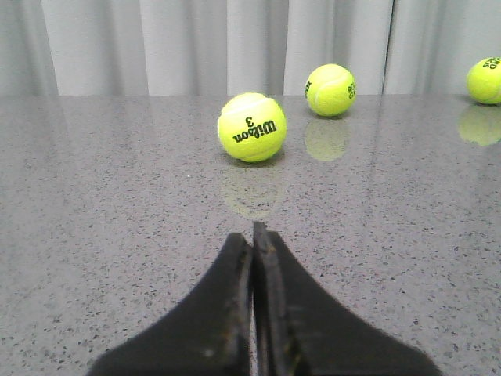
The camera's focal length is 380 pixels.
1. How wide is the tennis ball from the gripper's point of view?
To grasp the tennis ball, the gripper must open about 6.6cm.
